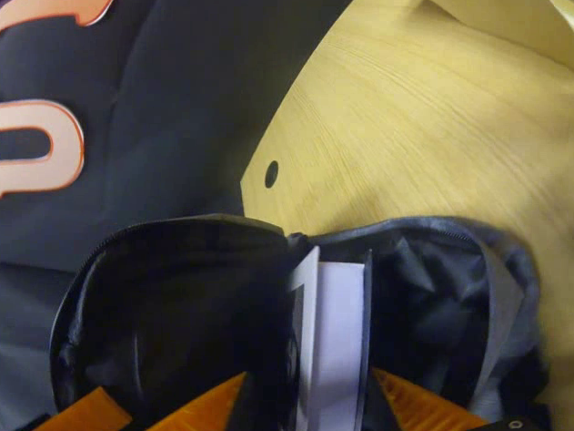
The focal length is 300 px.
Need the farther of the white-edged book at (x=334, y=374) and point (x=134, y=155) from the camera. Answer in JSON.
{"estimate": "point (x=134, y=155)"}

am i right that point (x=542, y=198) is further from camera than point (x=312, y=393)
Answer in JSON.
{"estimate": true}

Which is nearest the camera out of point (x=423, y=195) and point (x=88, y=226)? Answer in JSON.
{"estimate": "point (x=423, y=195)"}

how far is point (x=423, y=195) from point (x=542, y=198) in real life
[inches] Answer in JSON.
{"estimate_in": 4.4}

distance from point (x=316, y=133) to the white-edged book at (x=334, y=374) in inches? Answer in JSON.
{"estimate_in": 15.8}

